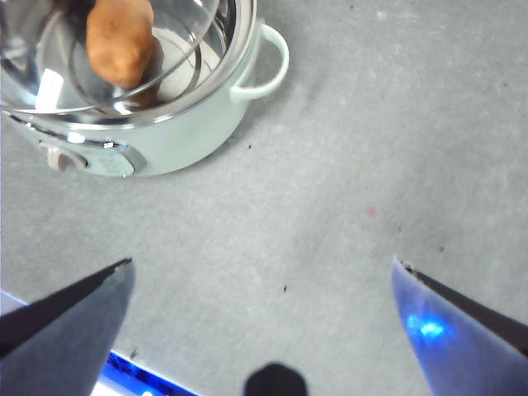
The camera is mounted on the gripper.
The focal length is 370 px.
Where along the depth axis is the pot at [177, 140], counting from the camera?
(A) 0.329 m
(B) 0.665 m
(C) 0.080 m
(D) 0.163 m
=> (A)
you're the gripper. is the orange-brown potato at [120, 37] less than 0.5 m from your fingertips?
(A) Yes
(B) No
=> (A)
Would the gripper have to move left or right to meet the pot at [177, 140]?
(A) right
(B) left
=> (B)
